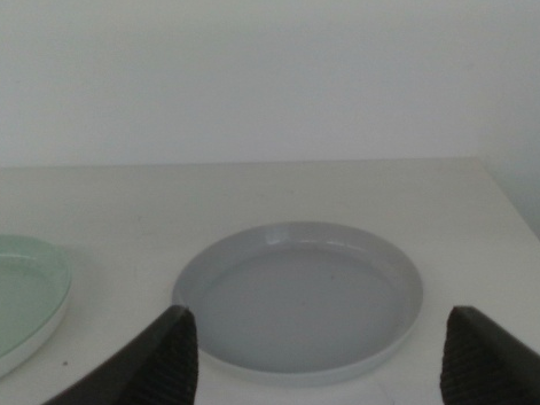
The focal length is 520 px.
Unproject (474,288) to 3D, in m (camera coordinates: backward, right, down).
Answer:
(-0.400, 0.159, 0.067)

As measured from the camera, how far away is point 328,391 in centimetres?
31.6

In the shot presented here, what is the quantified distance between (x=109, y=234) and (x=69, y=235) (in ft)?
0.131

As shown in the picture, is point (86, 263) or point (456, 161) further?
point (456, 161)

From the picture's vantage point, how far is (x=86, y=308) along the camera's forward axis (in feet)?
1.344

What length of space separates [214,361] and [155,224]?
231 mm

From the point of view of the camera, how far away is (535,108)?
60.5 centimetres

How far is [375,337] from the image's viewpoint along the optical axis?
0.353m

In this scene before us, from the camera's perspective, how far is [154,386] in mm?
88

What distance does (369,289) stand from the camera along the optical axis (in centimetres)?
40.2

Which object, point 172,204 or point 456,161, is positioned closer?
point 172,204

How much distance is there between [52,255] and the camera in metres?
0.456

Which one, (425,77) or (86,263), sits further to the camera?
(425,77)

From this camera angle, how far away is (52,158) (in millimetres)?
686

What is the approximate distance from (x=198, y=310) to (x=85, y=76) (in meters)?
0.371

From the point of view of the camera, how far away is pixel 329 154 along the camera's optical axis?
2.133ft

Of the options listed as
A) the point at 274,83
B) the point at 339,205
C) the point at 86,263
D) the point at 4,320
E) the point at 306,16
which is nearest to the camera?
the point at 4,320

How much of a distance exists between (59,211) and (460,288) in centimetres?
41.6

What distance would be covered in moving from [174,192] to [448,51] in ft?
1.150

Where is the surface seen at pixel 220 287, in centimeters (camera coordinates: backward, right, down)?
(-41.9, -4.0, 6.8)

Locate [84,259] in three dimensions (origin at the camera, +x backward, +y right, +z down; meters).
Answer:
(-0.476, -0.168, 0.052)

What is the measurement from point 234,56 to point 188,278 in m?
0.299

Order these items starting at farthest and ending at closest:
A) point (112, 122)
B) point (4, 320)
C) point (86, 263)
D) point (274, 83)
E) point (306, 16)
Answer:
point (112, 122), point (274, 83), point (306, 16), point (86, 263), point (4, 320)
